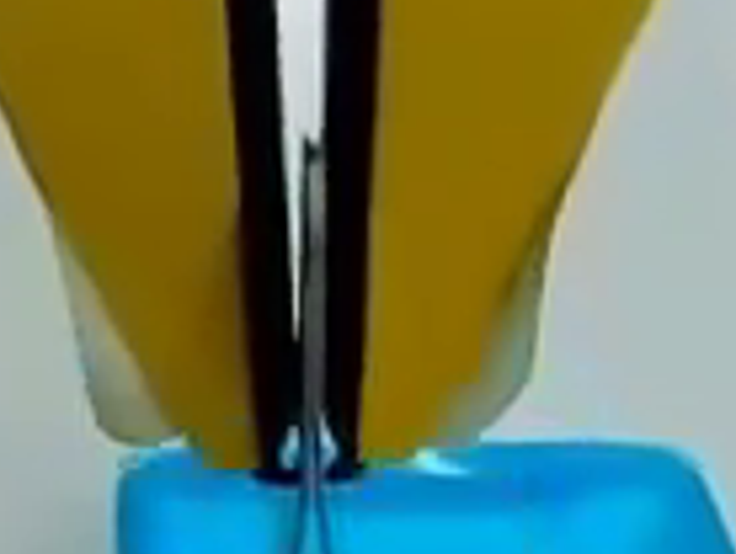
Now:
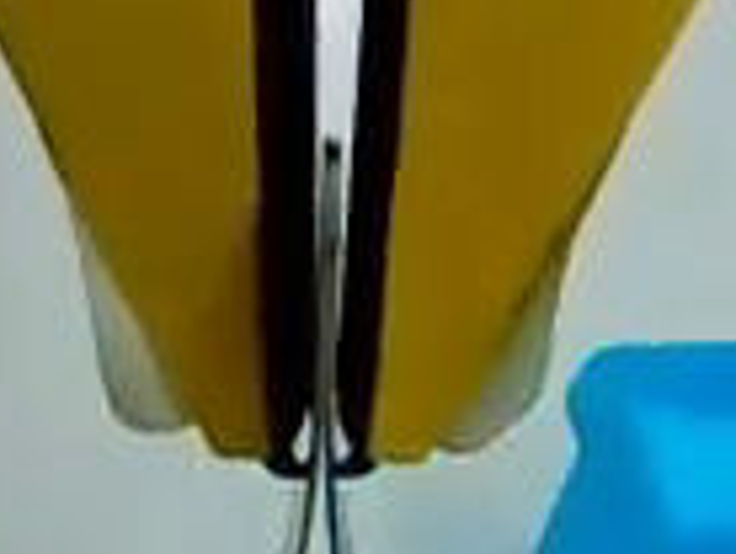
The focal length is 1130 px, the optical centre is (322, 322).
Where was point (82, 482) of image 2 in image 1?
out of view
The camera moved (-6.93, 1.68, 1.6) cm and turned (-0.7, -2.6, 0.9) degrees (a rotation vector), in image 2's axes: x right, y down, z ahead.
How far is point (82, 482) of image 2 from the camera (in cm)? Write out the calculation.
Same point in image 1: out of view, so can't triangulate
Depth ≈ 22.4 cm
